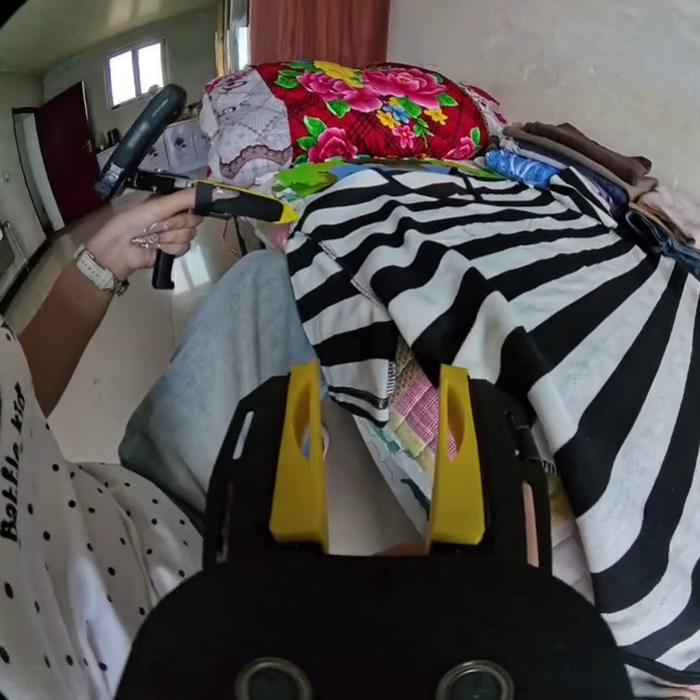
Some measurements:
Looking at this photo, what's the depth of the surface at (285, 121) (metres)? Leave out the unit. 0.580
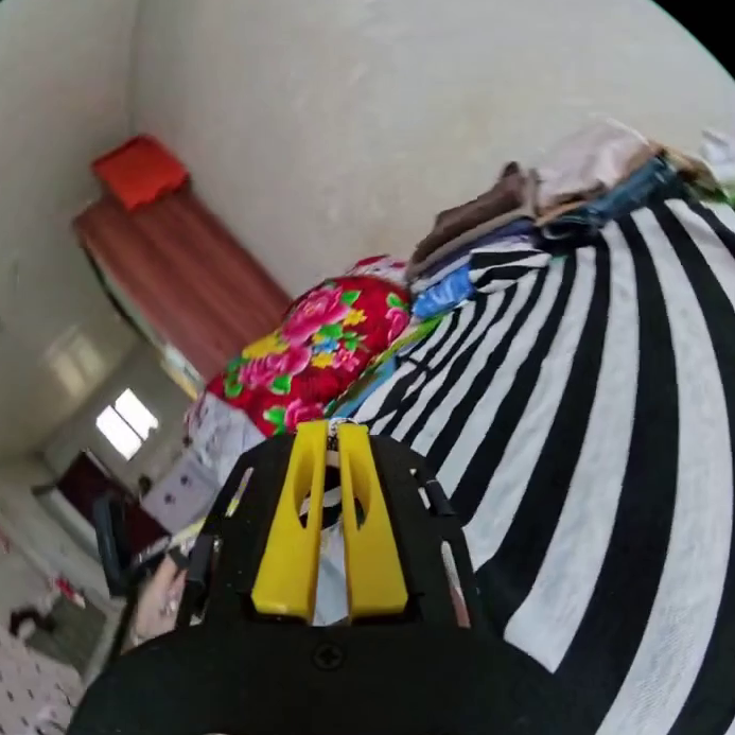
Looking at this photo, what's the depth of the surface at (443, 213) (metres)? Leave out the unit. 1.053
